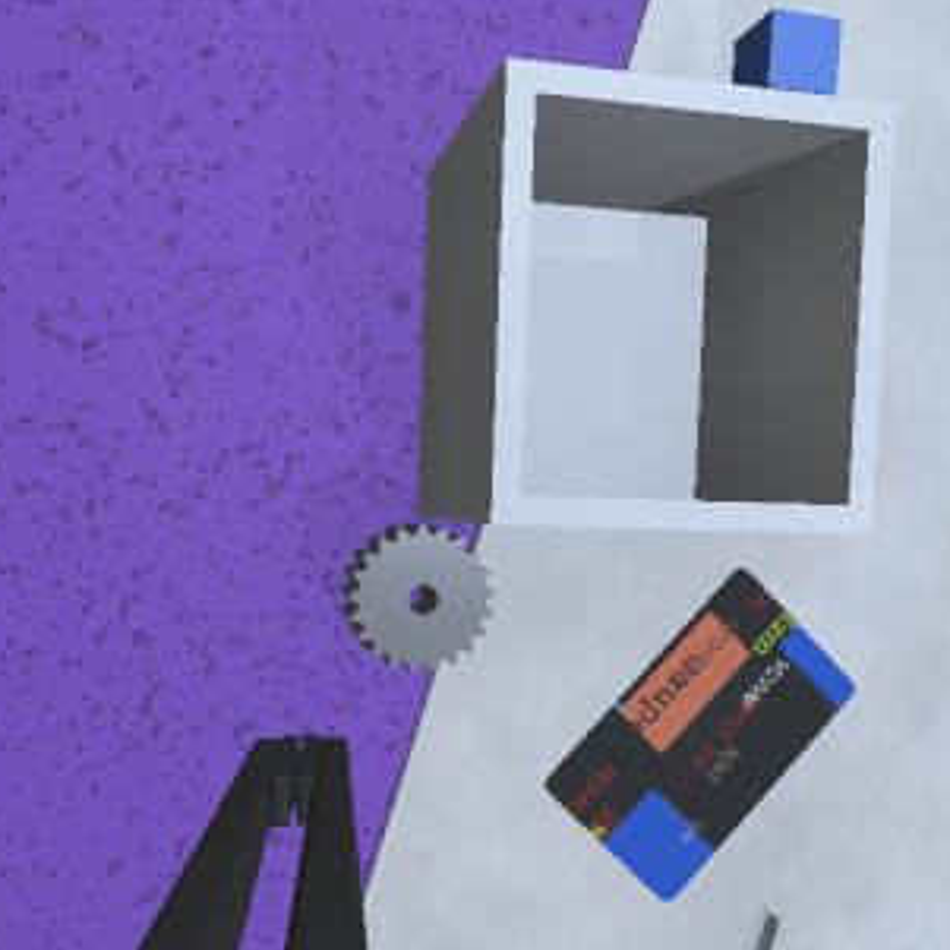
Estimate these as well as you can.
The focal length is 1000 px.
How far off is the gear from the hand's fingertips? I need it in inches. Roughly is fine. 5 in
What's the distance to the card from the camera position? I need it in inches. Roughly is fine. 11 in
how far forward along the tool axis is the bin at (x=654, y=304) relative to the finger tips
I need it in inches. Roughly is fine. 6 in
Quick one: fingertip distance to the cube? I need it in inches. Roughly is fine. 9 in
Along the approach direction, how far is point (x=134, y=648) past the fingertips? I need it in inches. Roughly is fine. 5 in
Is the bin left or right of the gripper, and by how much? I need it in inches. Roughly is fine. Right: 3 in
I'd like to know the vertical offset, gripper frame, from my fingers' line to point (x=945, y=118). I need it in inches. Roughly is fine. Up: 5 in
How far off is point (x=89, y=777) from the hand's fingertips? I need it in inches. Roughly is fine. 6 in
